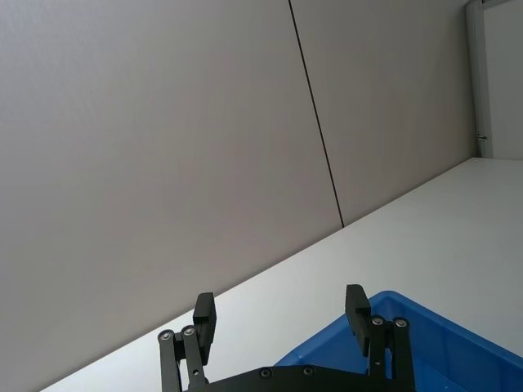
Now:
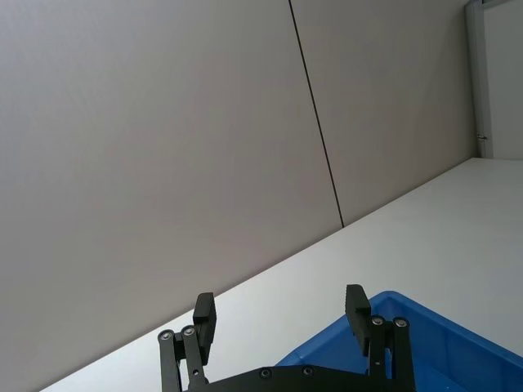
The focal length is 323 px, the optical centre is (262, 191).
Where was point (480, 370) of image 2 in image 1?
[479, 369]
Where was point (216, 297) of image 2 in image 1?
[216, 297]
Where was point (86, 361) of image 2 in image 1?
[86, 361]
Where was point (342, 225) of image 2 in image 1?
[342, 225]
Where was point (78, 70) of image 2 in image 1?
[78, 71]
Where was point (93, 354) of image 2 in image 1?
[94, 354]
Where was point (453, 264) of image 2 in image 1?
[452, 264]
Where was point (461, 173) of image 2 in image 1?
[461, 173]
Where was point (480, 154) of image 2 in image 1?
[479, 154]
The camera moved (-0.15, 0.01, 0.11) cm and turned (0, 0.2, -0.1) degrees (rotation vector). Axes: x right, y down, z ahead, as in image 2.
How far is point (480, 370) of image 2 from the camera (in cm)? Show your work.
In image 1: (479, 369)
Lens distortion: small
With the camera's turn undone = (479, 369) rotated by (0, -0.2, 0.1) degrees = (477, 369)
Disparity in x = 477 - 480 = -3 px, too small to triangulate
Depth by eye ~ 26.5 cm
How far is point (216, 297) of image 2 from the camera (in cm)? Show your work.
In image 1: (216, 297)
Lens distortion: small
With the camera's turn undone = (216, 297) rotated by (0, -0.2, 0.1) degrees = (215, 297)
Disparity in x = 215 - 216 = -1 px, too small to triangulate
Depth by eye ~ 54.0 cm
